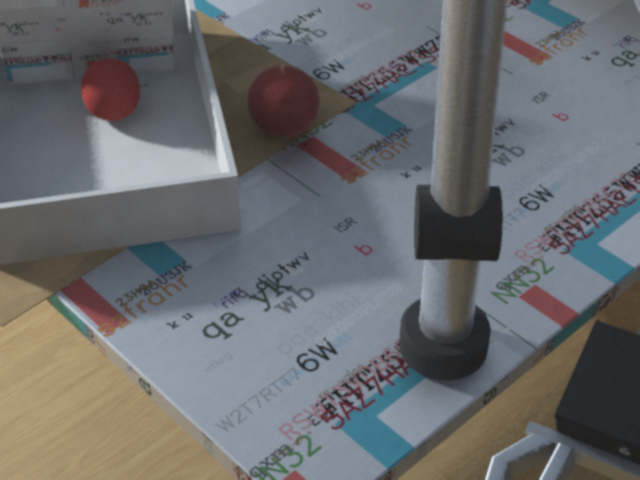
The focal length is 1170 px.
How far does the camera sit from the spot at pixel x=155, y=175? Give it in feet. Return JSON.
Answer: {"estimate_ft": 4.2}
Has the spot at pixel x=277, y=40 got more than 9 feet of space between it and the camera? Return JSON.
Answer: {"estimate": false}
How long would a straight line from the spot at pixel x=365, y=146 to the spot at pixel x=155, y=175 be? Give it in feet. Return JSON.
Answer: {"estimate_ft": 0.8}
